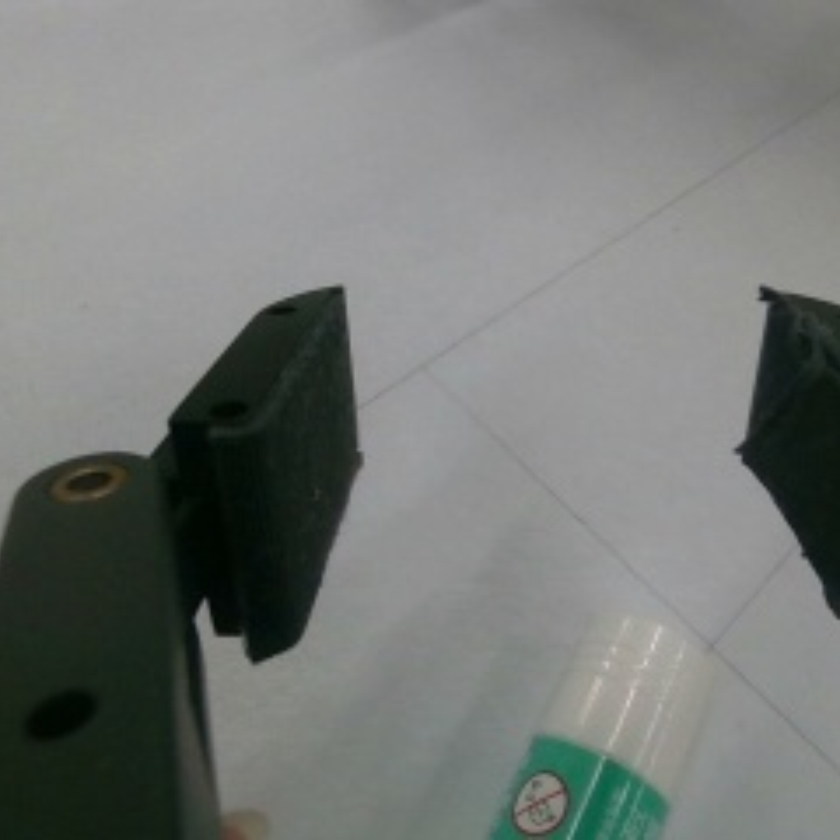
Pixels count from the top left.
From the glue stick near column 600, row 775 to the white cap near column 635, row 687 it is 1.6 cm.
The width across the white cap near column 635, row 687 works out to 2.3 cm.
